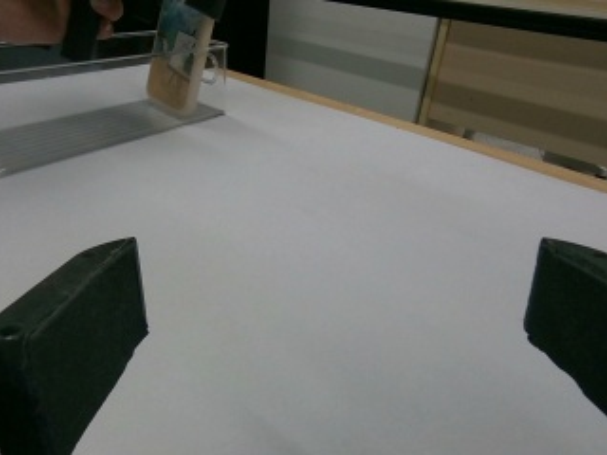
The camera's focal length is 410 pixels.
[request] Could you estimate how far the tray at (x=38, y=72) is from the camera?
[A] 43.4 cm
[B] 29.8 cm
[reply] [B] 29.8 cm
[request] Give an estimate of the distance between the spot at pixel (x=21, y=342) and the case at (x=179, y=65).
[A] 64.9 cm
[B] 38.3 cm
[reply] [B] 38.3 cm
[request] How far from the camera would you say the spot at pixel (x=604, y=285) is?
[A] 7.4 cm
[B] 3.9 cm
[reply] [A] 7.4 cm
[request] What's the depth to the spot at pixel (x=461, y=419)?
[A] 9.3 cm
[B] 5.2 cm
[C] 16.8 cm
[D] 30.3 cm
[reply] [C] 16.8 cm
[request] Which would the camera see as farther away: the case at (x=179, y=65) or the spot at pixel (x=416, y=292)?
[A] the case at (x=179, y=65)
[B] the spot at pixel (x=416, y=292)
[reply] [A] the case at (x=179, y=65)
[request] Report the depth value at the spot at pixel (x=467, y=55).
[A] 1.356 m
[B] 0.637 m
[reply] [A] 1.356 m
